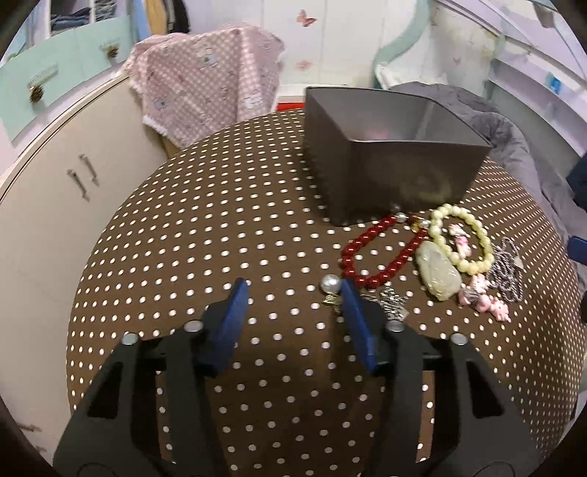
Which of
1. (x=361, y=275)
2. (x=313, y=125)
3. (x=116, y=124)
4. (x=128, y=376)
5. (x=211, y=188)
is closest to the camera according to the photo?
(x=128, y=376)

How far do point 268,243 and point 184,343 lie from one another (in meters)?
0.09

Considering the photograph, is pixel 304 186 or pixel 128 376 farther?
pixel 304 186

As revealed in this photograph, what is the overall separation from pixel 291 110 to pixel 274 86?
3.331 ft

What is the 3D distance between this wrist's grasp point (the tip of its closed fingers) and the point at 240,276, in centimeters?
3.2

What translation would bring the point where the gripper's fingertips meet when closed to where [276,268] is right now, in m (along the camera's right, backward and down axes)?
(-0.011, -0.005, -0.010)

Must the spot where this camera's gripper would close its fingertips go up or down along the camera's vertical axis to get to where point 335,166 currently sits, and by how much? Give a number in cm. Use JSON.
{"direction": "up", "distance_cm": 7.1}

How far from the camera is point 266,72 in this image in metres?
0.97

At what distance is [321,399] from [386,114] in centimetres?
23.5

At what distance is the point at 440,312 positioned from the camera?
0.12m

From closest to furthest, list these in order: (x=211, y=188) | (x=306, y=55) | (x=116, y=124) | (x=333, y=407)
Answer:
(x=333, y=407)
(x=211, y=188)
(x=116, y=124)
(x=306, y=55)

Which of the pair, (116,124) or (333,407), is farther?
(116,124)

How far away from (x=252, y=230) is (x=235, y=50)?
0.79 metres

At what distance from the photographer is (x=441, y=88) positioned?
103.3cm

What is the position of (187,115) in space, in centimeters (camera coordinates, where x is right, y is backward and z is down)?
(-43.6, -77.2, -45.7)

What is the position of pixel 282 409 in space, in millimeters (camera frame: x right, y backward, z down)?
(-6, -84, 88)

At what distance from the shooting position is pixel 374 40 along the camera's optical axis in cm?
107.4

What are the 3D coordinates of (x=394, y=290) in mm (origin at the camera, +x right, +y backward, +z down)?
(62, -126, 38)

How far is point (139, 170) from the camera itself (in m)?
0.74

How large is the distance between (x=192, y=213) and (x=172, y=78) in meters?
0.85

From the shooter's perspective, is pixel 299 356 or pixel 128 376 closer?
pixel 128 376

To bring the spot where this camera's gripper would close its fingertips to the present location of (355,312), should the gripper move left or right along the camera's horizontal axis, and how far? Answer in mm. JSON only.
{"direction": "right", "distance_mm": 27}

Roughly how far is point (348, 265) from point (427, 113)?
0.617 ft

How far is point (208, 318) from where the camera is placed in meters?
0.08

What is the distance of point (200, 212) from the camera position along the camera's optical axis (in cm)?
16.2

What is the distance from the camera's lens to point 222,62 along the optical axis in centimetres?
63.1

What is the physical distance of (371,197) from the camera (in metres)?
0.14
